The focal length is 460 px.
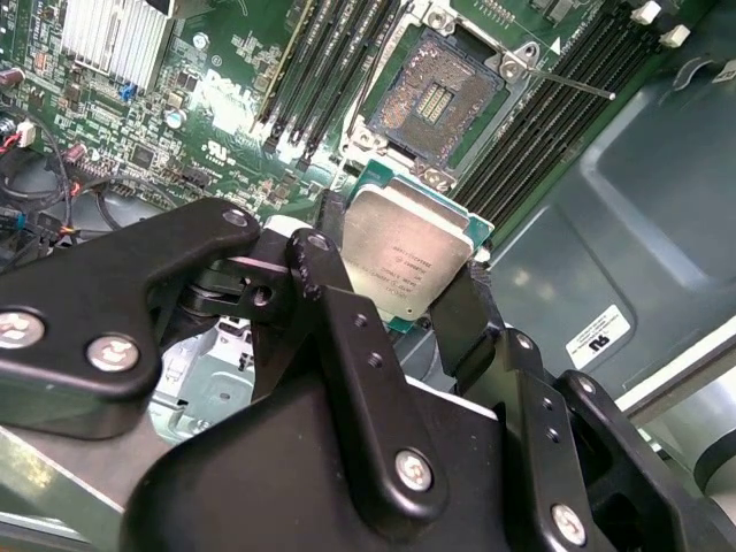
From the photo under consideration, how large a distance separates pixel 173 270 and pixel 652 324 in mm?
177

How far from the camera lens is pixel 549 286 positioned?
0.799 feet

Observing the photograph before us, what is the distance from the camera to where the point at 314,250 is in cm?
10.8

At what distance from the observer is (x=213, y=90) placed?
24.6cm

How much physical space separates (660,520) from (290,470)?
73 millimetres

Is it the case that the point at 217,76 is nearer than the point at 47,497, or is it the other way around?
the point at 47,497

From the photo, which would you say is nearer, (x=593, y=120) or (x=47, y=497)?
(x=47, y=497)

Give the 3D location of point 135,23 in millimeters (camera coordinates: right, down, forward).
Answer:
(-113, -122, 220)

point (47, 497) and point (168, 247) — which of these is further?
point (168, 247)

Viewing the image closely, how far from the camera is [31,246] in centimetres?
24.2

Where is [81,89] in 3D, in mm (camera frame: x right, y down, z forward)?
(-156, -101, 246)

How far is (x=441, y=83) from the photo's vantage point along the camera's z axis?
0.240m

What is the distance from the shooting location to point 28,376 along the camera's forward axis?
5.3 centimetres

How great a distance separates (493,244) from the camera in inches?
11.86

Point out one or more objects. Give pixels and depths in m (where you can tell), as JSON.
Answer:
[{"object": "thin locking lever", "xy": [568, 82]}, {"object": "cpu", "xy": [405, 259], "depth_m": 0.148}]

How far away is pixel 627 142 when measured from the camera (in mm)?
243

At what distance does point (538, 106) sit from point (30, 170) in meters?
0.300

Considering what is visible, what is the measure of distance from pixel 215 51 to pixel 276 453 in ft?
0.761
